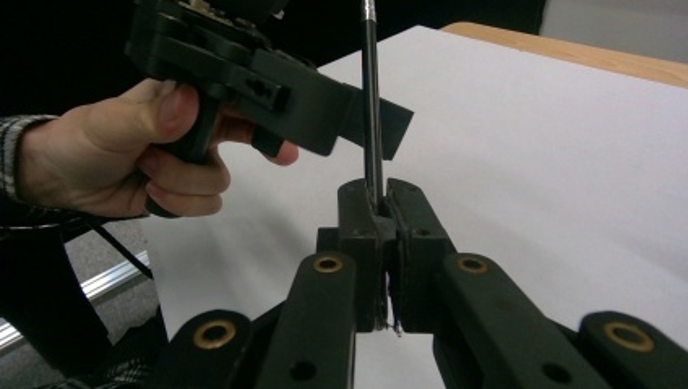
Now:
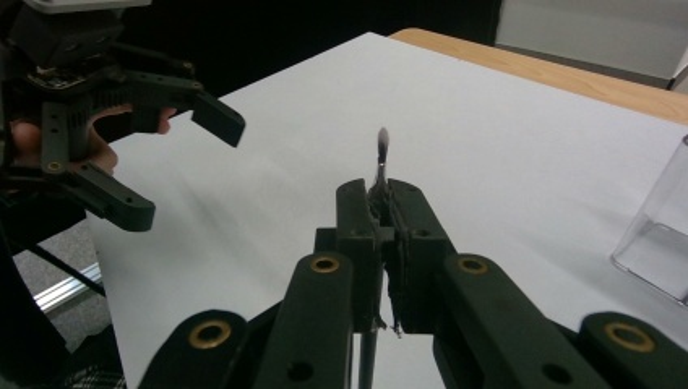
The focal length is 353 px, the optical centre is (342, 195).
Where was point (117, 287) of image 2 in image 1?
[166, 280]
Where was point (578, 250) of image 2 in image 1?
out of view
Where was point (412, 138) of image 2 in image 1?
[477, 131]
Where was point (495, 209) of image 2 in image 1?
[584, 208]
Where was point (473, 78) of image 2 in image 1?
[539, 69]
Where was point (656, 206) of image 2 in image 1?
out of view
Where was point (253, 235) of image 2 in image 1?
[308, 229]
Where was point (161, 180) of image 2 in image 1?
hidden
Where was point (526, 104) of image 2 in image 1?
[606, 96]
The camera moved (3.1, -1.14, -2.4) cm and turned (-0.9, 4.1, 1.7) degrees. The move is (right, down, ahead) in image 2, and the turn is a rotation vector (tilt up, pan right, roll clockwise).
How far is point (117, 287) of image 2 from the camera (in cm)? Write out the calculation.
Same point in image 1: (166, 280)
Lens distortion: small
With the camera's turn undone = (166, 280) rotated by (0.9, -4.1, -1.7) degrees = (137, 283)
Parallax in x = 137 - 117 = 20 px
Pixels from centre = 137 - 342 = -205 px
Depth = (focal length · move right - pixels from centre · move ahead) / parallax = (353 · 3.1 - (-205) · (-2.4)) / 20 = (1094.3 - 492) / 20 = 602.3 / 20 = 30.1 cm
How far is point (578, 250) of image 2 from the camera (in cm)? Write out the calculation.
Same point in image 1: out of view, so can't triangulate
Estimated depth ≈ 25.4 cm
